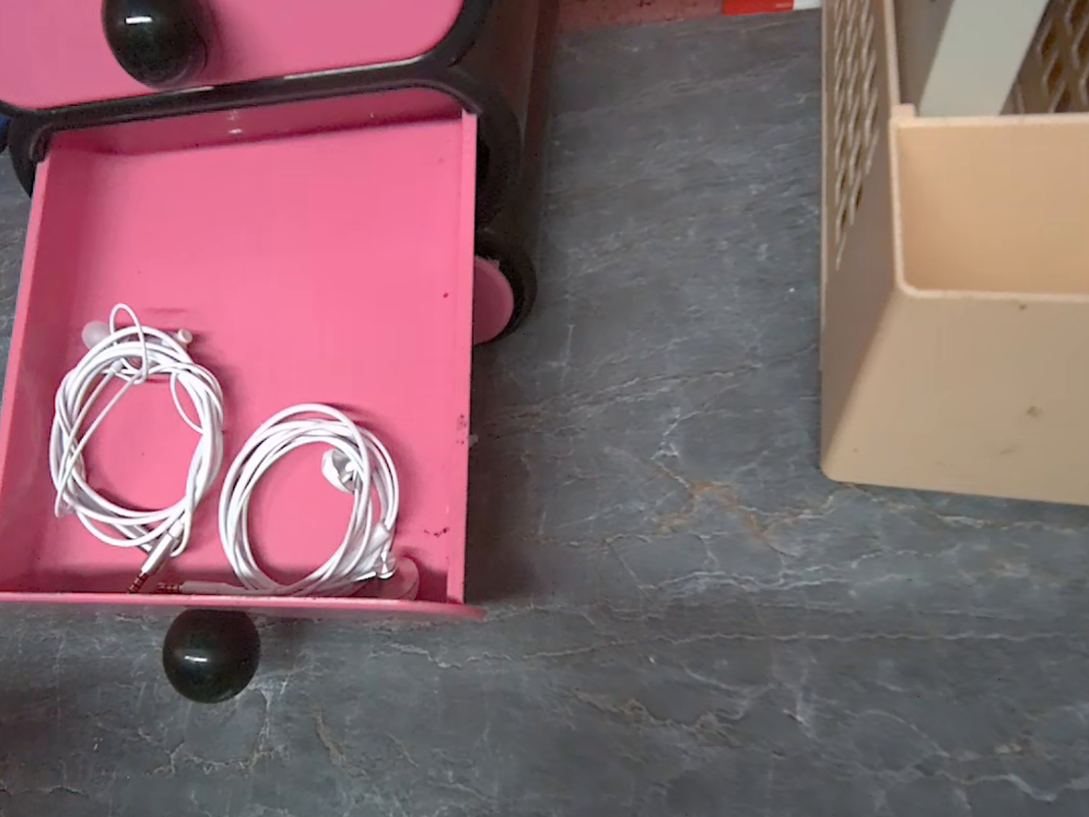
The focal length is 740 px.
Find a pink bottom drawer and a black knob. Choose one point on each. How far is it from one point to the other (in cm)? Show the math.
Pink bottom drawer: pixel (294, 248), depth: about 28.0 cm
Black knob: pixel (149, 2), depth: about 20.6 cm
Gap across the image: about 4.8 cm
Depth gap = 28.0 - 20.6 = 7.4 cm
Total distance = sqrt(gap across the image^2 + depth gap^2) = sqrt(4.8^2 + 7.4^2) = 8.8 cm
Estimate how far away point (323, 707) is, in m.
0.27
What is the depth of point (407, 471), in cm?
25.7
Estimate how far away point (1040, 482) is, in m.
0.24
